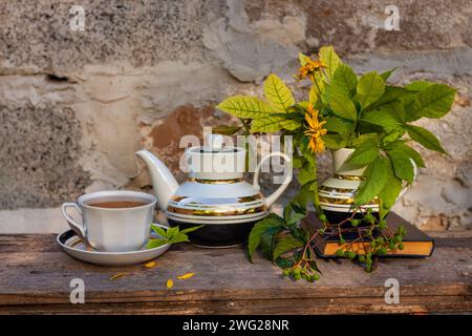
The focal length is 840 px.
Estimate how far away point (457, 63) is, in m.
1.349
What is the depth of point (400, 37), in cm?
134.2
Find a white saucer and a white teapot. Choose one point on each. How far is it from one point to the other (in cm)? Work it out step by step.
White saucer: at (107, 257), depth ≈ 108.5 cm
White teapot: at (214, 192), depth ≈ 116.5 cm
Offset in the image plane ≈ 15.8 cm
Depth offset = 116.5 - 108.5 = 8.0 cm
Total distance = sqrt(offset in the image plane^2 + depth offset^2) = sqrt(15.8^2 + 8.0^2) = 17.7 cm
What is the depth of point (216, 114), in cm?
135.0
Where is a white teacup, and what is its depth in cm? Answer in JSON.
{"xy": [113, 219], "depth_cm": 110.4}
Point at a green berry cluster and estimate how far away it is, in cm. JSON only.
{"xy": [374, 243], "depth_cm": 109.7}
